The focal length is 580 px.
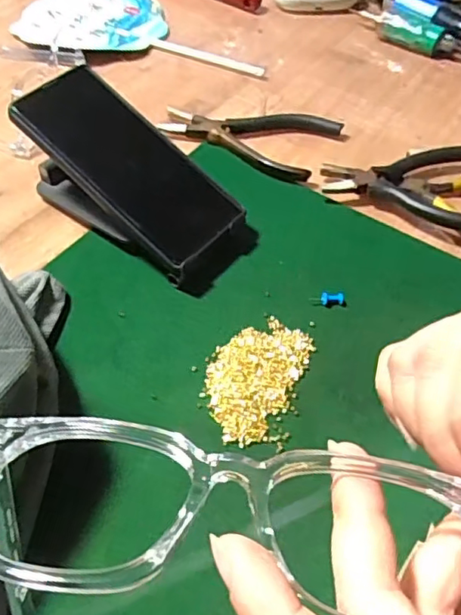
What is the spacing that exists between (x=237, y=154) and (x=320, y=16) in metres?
0.259

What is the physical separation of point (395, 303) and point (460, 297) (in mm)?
42

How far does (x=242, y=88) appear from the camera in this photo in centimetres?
53.8

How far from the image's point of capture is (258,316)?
0.371 metres

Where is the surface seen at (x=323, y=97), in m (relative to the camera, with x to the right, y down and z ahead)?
(0.082, -0.189, 0.536)

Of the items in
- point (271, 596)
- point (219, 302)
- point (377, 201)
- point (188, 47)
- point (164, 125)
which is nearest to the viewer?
point (271, 596)

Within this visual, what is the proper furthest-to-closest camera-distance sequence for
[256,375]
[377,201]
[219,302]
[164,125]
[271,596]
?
[164,125]
[377,201]
[219,302]
[256,375]
[271,596]

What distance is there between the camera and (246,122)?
48.7 cm

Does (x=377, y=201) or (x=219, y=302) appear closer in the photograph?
(x=219, y=302)

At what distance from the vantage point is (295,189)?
454 mm

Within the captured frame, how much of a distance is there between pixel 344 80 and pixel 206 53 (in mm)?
136

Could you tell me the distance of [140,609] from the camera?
0.849ft

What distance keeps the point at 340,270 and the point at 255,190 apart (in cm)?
9.8

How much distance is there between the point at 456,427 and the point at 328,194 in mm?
309

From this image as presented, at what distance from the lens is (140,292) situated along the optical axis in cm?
38.1

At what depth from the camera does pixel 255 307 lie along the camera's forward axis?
37.5cm

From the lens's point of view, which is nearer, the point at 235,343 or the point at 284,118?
the point at 235,343

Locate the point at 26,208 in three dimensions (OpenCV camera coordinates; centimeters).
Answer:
(-15.5, -7.5, 42.7)

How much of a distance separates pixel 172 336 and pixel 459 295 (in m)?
0.190

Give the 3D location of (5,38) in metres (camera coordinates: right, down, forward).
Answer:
(-0.230, -0.274, 0.579)

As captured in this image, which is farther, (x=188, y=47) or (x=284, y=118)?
(x=188, y=47)

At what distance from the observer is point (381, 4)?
0.638m

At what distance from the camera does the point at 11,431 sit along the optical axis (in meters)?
0.167
